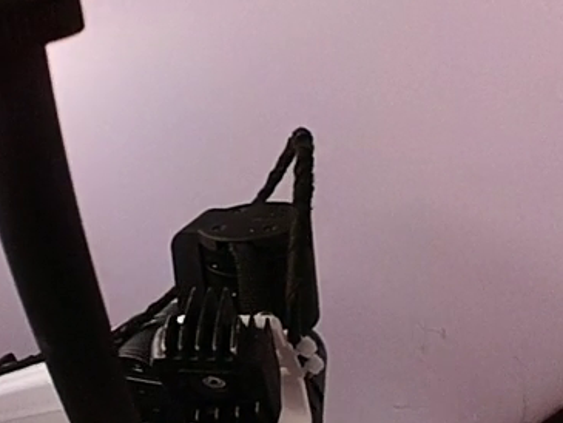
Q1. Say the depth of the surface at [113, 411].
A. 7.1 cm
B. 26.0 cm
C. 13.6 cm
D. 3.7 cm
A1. A

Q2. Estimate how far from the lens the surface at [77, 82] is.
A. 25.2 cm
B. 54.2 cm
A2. B

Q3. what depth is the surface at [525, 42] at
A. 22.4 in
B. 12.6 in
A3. A

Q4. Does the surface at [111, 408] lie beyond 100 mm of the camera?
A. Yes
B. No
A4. B

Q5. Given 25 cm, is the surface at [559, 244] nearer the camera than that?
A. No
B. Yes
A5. A

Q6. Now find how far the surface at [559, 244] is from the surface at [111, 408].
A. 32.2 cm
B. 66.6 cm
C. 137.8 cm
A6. B

